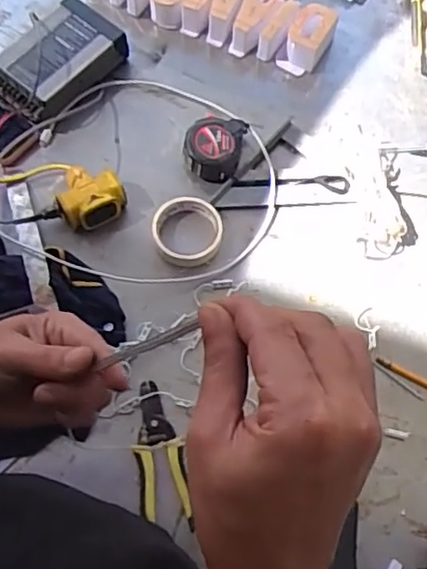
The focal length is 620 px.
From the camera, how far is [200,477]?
249mm

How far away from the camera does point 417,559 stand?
2.203 feet

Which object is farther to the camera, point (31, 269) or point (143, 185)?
point (143, 185)

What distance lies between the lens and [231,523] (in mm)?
240

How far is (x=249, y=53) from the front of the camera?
3.199 feet

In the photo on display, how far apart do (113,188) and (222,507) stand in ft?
2.062

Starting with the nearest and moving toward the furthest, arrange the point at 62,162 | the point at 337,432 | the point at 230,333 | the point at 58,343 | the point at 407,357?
the point at 337,432, the point at 230,333, the point at 58,343, the point at 407,357, the point at 62,162

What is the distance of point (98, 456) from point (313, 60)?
2.135 feet

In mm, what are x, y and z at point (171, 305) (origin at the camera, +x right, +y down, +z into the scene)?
(-53, 26, 777)

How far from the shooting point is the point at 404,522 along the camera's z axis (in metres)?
0.694

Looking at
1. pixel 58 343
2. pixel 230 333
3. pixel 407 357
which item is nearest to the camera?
pixel 230 333

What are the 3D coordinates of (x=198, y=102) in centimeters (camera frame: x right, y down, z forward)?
(-2.3, -27.2, 94.4)

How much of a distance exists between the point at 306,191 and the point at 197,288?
0.218m

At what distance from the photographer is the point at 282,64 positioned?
96.6cm

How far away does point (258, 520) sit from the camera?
23.4 cm

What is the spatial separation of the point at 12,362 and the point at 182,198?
0.502 meters

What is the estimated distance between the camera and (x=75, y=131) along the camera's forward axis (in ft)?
2.995

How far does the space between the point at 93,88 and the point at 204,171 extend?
23.0 cm

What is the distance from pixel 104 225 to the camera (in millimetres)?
830

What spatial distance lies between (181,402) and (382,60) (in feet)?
2.034

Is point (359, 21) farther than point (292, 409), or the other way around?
point (359, 21)

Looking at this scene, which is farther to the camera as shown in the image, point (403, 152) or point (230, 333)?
point (403, 152)

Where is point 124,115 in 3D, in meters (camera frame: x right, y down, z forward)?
(-0.133, -0.249, 0.931)
